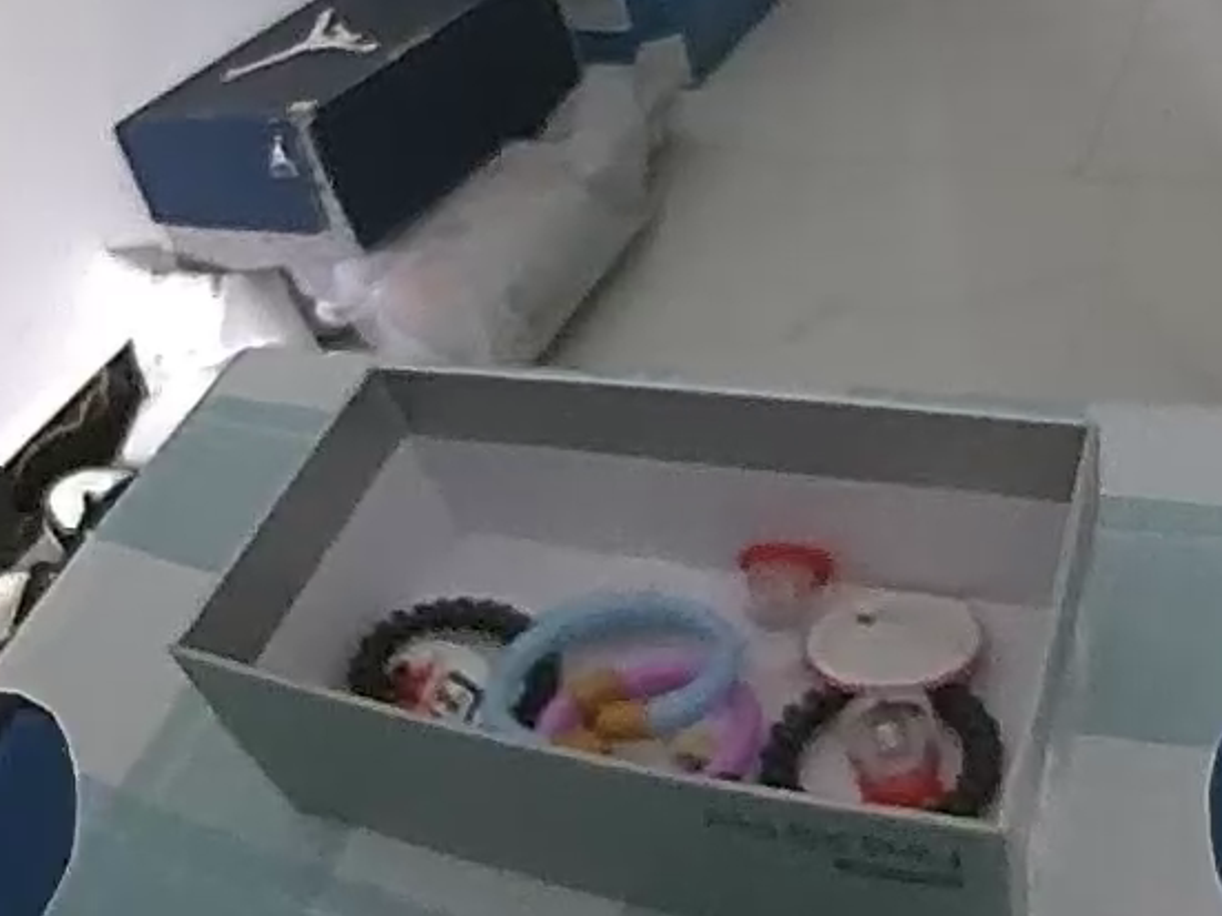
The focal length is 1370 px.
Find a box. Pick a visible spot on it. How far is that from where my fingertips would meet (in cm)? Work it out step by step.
Where the fingertips would meet: at (662, 685), depth ~ 12.9 cm
Box: at (495, 486), depth ~ 35.7 cm
Forward = object depth - fingertip depth = 35.7 - 12.9 = 22.8 cm
Right of the fingertips ~ -4.2 cm
Down from the fingertips ~ 1.0 cm
Straight-line distance = sqrt(forward**2 + right**2 + down**2) = sqrt(22.8**2 + (-4.2)**2 + 1.0**2) = 23.2 cm
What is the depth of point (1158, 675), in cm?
28.8
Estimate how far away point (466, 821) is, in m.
0.278
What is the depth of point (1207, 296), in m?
1.033
